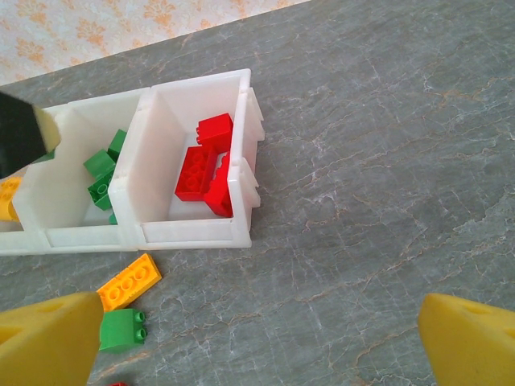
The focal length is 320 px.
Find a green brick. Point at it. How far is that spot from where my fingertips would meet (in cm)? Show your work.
Where the fingertips would meet: pixel (261, 308), depth ≈ 9.3 cm
Green brick: pixel (100, 164), depth ≈ 39.1 cm
Forward = object depth − fingertip depth = 39.1 − 9.3 = 29.8 cm
Right of the fingertips ≈ -20.0 cm
Down from the fingertips ≈ -6.8 cm
Distance = √(forward² + right² + down²) = √(29.8² + (-20.0)² + (-6.8)²) = 36.5 cm
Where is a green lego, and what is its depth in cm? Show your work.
Location: (122, 331)
Opposite edges: (123, 309), (123, 351)
Apparent span = 351 − 309 = 42 px
Physical span ≈ 3.7 cm
Distance = focal length × physical span / apparent span = 320 × 3.7 / 42 = 28.2 cm
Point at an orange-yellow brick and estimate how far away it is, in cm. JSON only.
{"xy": [121, 291], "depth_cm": 31.4}
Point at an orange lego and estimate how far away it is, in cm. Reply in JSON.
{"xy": [10, 185], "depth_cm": 40.0}
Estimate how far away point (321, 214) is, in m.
0.313
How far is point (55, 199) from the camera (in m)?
0.350
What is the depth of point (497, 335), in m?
0.066
